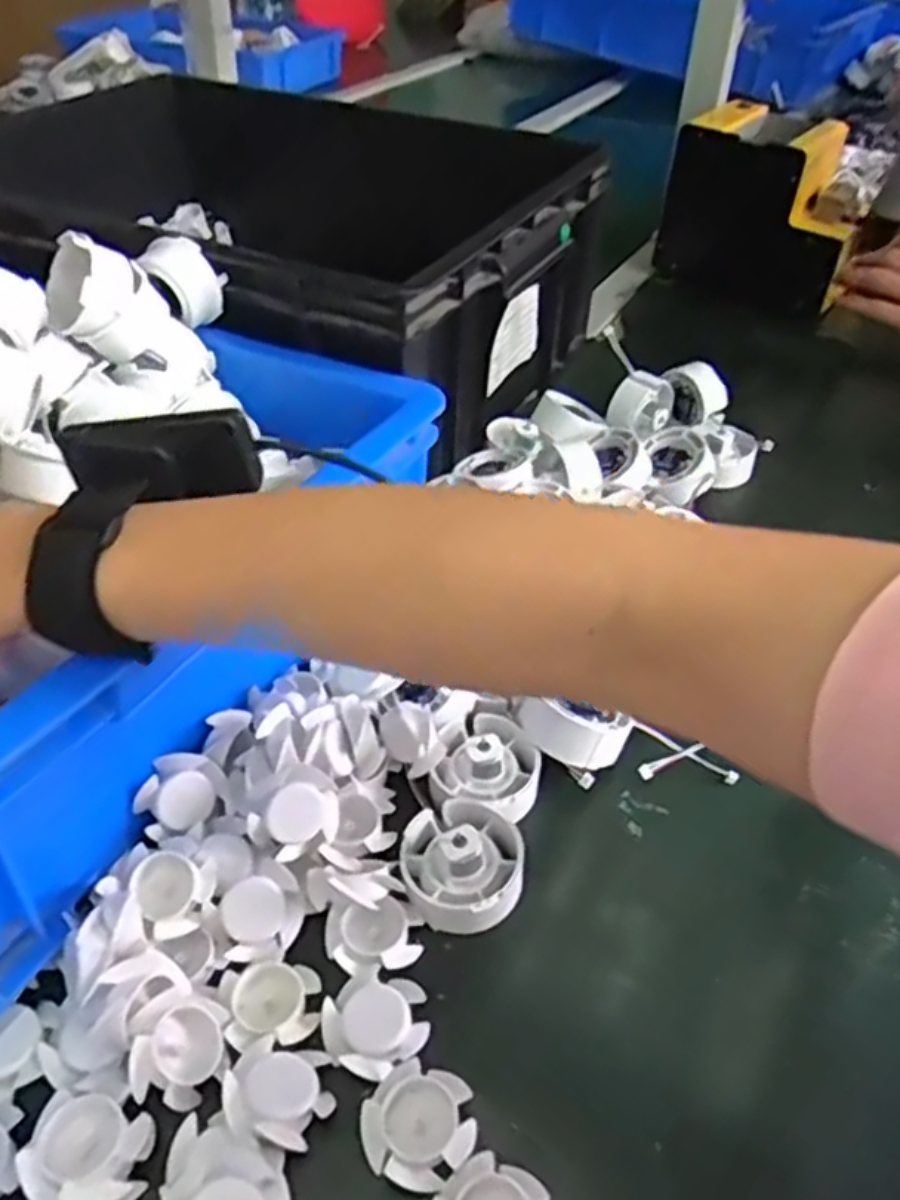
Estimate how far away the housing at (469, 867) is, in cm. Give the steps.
Edges: (461, 799), (461, 936)
Physical span ≈ 6.2 cm
Span in pixels = 936 - 799 = 137 px
Focal length ≈ 890 px
Depth = focal length × physical span / span in pixels = 890 × 6.2 / 137 = 40.3 cm
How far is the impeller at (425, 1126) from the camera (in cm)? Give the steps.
Edges: (418, 1060), (418, 1194)
Physical span ≈ 4.9 cm
Span in pixels = 1194 - 1060 = 134 px
Depth = focal length × physical span / span in pixels = 890 × 4.9 / 134 = 32.5 cm
